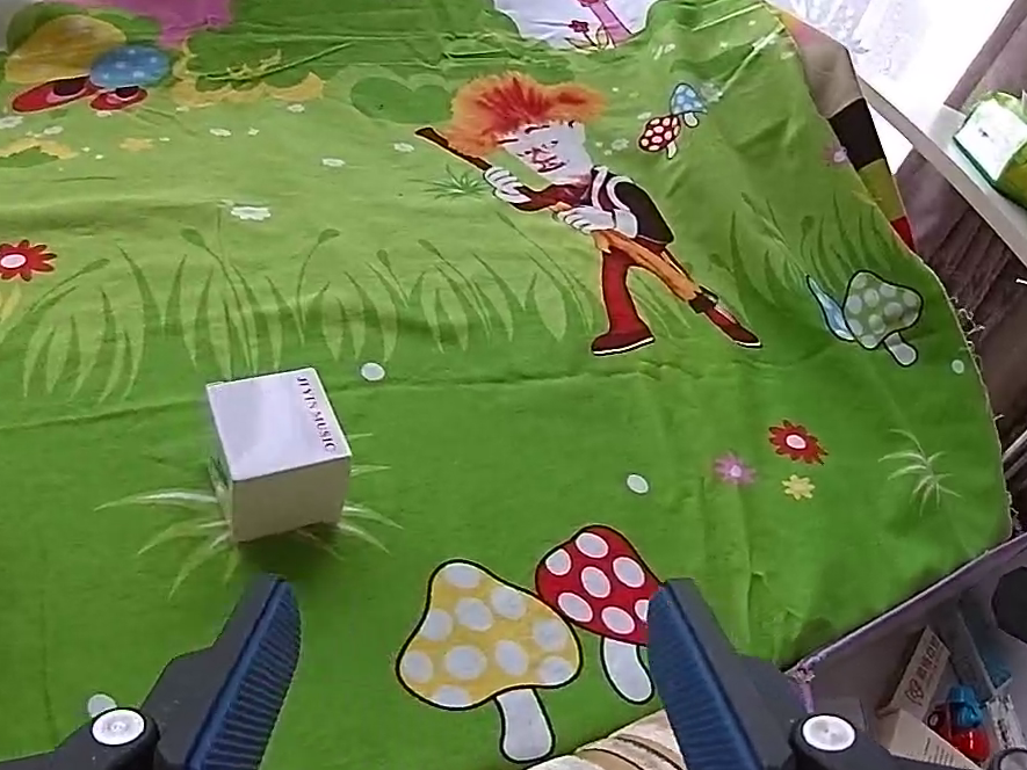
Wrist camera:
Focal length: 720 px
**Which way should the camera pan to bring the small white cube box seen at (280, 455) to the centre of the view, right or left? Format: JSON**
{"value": "left"}

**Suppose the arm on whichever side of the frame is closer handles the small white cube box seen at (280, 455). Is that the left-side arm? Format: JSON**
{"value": "yes"}

